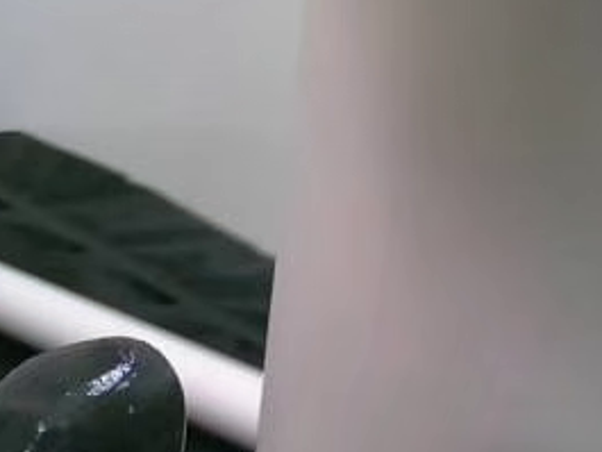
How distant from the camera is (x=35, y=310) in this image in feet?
1.547

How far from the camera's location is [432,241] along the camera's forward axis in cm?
5.9

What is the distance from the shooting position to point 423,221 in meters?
0.059

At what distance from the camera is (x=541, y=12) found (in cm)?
4.7

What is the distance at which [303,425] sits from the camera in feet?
0.251

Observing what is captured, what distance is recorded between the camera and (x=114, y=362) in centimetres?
9.2
